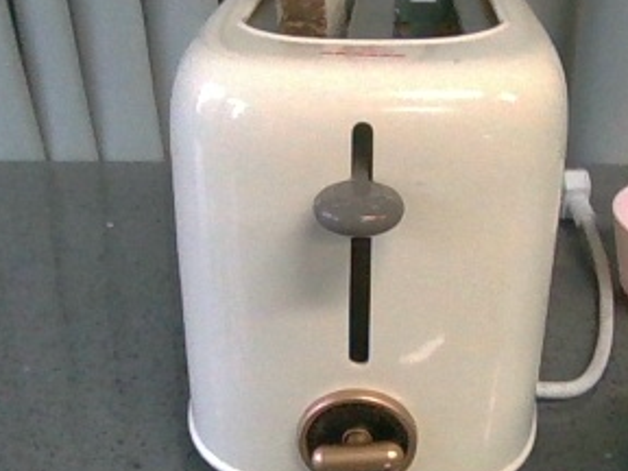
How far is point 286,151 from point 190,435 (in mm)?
152

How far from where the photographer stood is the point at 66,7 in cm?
60.0

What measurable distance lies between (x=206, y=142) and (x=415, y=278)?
7.4 centimetres

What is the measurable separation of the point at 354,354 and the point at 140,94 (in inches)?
15.85

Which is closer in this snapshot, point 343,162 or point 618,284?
point 343,162

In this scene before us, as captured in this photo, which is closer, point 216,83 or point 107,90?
point 216,83

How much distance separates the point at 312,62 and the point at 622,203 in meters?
0.259

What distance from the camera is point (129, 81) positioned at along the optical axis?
2.035ft

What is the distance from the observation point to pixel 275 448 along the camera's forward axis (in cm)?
29.0

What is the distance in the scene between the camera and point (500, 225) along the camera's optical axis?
0.261 m

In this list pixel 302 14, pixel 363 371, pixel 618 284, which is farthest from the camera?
pixel 618 284

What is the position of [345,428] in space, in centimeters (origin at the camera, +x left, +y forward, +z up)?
(-1.0, 27.8, -6.3)

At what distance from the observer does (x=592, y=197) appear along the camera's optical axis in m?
0.578

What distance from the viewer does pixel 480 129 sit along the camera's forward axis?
0.251m

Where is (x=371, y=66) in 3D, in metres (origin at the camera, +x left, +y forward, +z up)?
(-0.017, 0.254, 0.048)

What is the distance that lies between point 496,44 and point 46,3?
0.407 m

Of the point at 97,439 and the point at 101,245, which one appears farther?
the point at 101,245

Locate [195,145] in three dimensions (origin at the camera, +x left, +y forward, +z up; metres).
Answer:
(0.035, 0.263, 0.027)

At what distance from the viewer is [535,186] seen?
26.3 cm

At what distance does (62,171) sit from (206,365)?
0.373 meters

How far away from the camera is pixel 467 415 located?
28.3 centimetres

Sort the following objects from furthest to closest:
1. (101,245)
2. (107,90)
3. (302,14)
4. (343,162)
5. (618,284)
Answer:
(107,90) → (101,245) → (618,284) → (302,14) → (343,162)

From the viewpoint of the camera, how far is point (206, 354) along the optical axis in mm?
290
